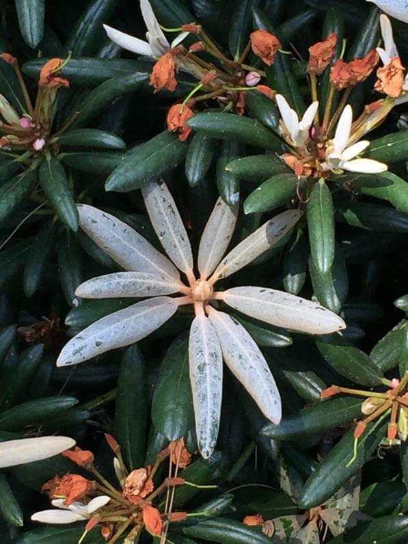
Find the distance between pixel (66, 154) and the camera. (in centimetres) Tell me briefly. The camera is separated from pixel (66, 154) by 70.2 centimetres.
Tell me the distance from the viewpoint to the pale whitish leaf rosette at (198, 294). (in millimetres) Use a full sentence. Measured from the camera, the pale whitish leaf rosette at (198, 294) is 690 millimetres away.
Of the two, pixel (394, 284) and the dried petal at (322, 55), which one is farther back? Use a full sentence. Out of pixel (394, 284) and the dried petal at (322, 55), the one further from the camera is pixel (394, 284).
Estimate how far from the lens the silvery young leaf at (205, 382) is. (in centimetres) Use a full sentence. Relative to the camera, the silvery young leaf at (205, 382) sits at a depth of 65.8 centimetres.
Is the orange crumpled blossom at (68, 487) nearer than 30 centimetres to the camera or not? No
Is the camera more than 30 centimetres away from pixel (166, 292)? Yes
